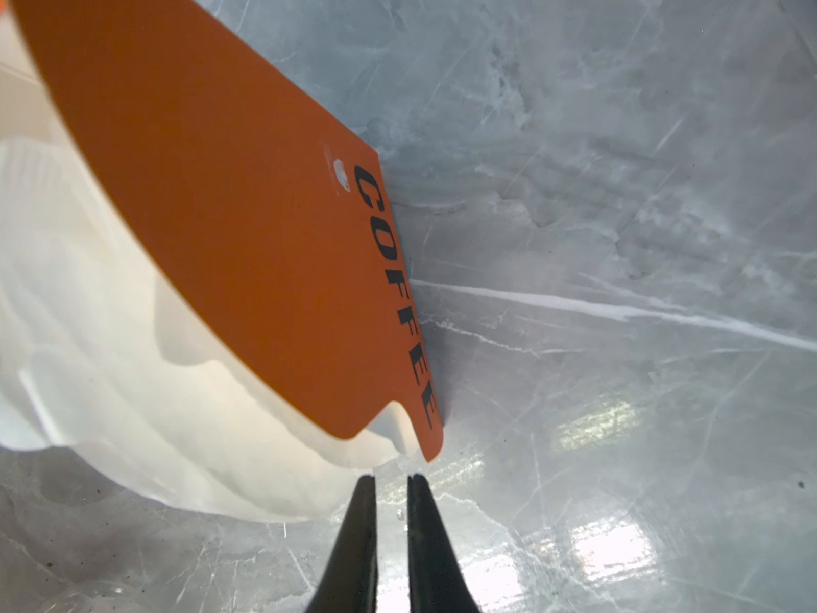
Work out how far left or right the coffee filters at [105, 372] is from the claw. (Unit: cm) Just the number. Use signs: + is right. -5.4
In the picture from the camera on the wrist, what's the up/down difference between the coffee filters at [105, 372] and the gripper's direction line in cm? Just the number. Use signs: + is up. +4.7
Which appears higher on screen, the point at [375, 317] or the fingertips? the point at [375, 317]
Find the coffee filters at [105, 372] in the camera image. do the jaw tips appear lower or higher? lower
